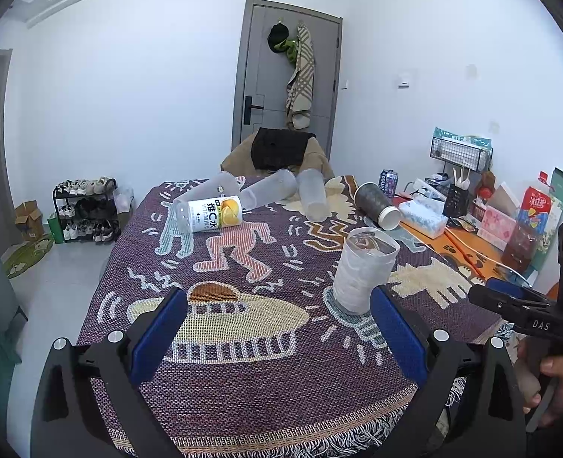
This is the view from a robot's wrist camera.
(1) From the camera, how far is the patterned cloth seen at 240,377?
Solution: Roughly 193 millimetres.
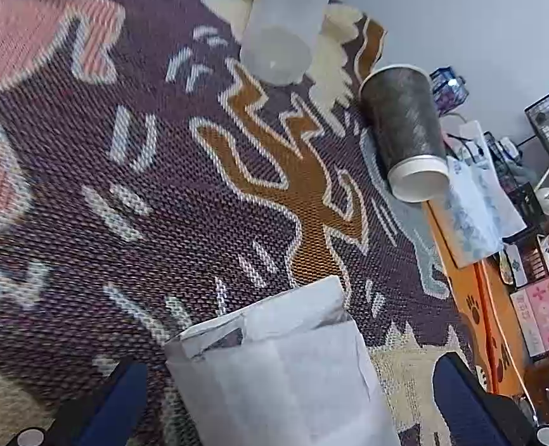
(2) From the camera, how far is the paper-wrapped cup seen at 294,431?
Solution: Roughly 99 millimetres.
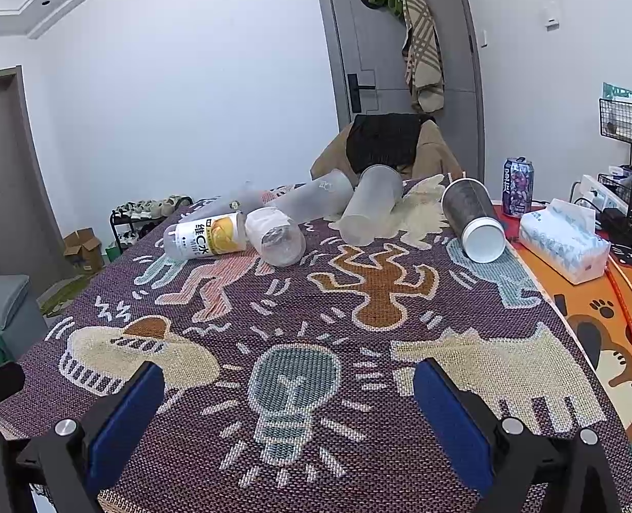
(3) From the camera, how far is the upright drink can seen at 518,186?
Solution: Roughly 495 millimetres.
